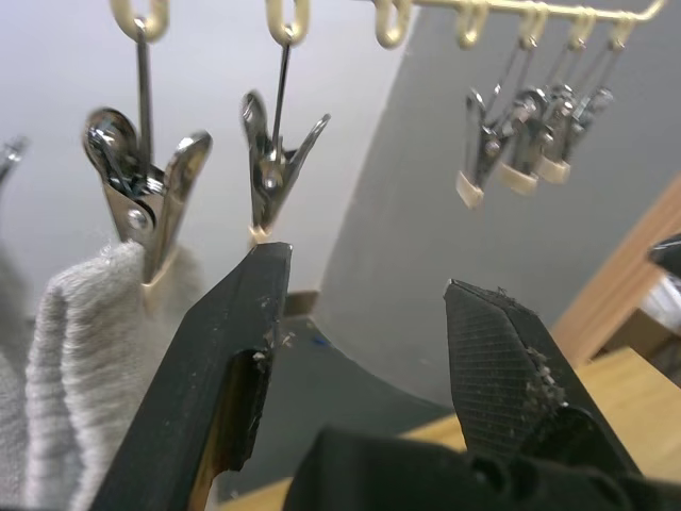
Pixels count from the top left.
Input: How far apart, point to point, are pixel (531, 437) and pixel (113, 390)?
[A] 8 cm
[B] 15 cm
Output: A
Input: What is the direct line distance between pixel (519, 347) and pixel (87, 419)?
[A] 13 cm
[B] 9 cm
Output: B
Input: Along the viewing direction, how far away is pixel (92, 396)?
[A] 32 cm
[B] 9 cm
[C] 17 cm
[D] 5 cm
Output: B
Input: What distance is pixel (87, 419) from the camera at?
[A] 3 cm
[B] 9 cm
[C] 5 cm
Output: B
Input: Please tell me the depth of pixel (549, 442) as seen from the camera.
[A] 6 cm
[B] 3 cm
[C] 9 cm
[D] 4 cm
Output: A
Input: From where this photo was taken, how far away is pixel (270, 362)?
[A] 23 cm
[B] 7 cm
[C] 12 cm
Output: B
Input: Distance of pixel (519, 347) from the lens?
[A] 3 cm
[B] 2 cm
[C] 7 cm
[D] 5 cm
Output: C
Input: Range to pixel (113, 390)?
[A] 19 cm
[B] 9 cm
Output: B
